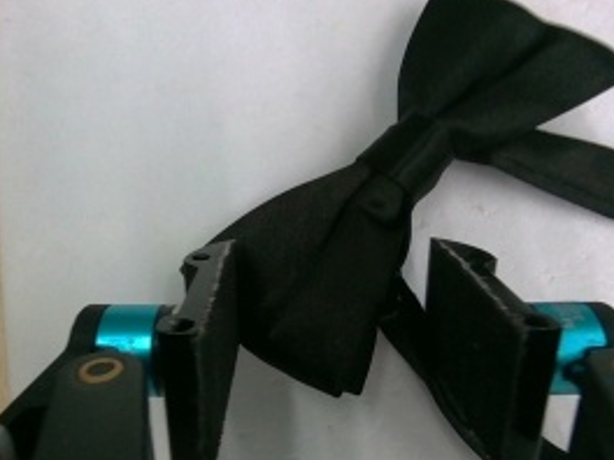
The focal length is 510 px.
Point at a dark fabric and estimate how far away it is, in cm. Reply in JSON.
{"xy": [498, 70], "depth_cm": 9.3}
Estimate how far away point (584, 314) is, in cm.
7.3
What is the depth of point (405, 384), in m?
0.113
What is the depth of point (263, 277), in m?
0.091
